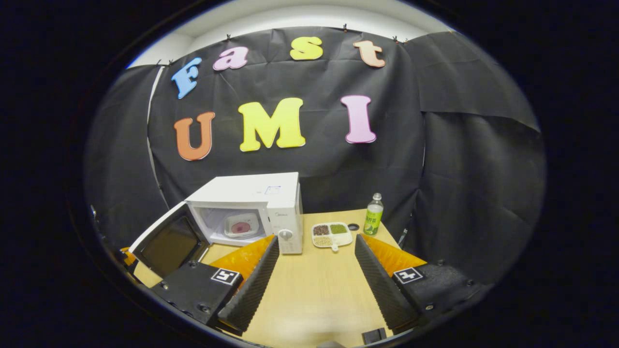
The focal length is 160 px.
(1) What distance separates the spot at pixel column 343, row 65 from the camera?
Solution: Approximately 60.2 cm.
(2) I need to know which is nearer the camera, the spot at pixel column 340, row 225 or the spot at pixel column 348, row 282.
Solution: the spot at pixel column 348, row 282
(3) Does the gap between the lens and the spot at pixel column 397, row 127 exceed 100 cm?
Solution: Nope.
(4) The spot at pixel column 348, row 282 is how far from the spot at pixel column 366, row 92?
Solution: Around 93.0 cm, point to point.
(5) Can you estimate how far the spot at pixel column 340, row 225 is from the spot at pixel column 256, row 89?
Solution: Estimated: 86.5 cm.
